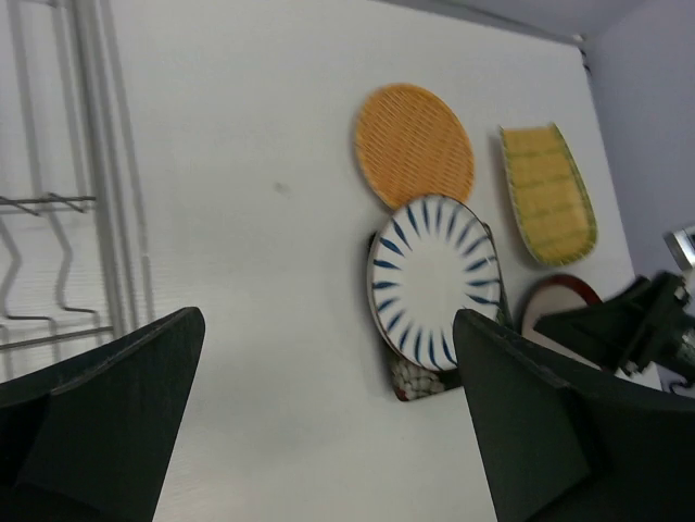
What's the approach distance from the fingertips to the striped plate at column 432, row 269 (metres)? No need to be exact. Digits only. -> 0.23
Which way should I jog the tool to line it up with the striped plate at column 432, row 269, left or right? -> right
